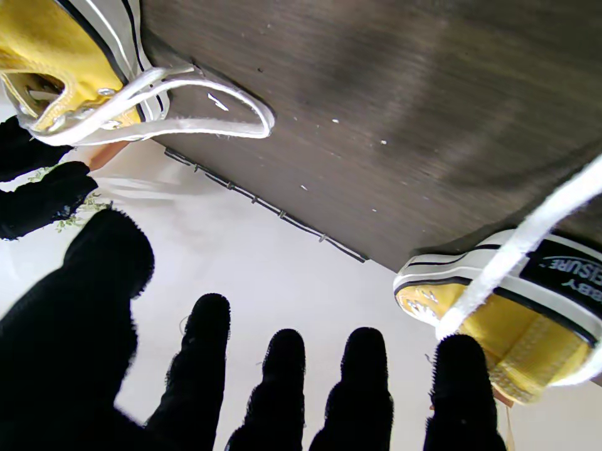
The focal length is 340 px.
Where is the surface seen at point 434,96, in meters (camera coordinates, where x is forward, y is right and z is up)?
(0.122, 0.044, 0.042)

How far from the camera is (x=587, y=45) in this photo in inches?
3.23

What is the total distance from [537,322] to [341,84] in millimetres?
127

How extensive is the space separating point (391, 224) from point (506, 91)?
0.626ft

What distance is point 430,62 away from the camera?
0.11m

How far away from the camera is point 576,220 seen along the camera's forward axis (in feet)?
0.48

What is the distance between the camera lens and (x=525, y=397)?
15.0 cm

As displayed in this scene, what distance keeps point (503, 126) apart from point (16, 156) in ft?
0.79

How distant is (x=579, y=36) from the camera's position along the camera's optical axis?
0.08 meters

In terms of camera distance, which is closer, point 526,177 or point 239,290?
point 526,177

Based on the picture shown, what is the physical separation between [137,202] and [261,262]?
232 mm

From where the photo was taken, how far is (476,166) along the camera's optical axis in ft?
0.49

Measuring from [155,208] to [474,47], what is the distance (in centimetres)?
52.1

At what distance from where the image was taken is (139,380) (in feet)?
1.48

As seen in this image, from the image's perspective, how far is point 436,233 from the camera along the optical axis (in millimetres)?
257

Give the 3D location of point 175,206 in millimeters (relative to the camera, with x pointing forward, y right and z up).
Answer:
(535, -203, 30)

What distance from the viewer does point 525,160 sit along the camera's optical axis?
130 millimetres

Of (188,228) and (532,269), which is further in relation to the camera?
(188,228)

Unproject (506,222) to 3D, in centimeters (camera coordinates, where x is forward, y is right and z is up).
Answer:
(18.1, 10.1, 0.1)

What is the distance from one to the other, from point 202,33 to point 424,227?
190 mm

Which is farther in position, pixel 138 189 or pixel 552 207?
pixel 138 189
